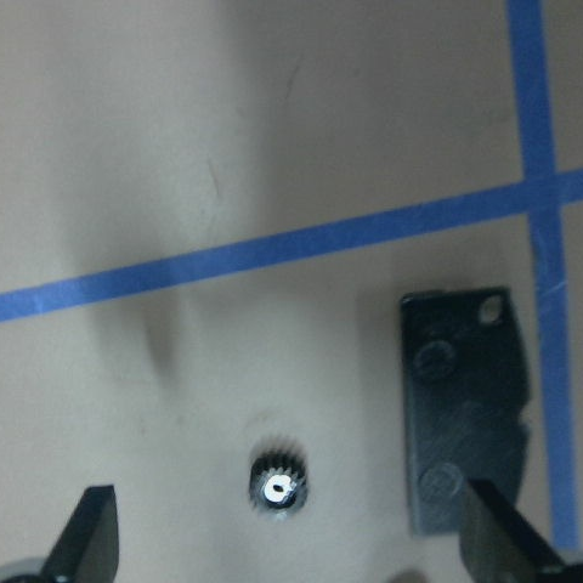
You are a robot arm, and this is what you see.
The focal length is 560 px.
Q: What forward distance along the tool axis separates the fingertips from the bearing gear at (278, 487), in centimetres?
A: 4.4
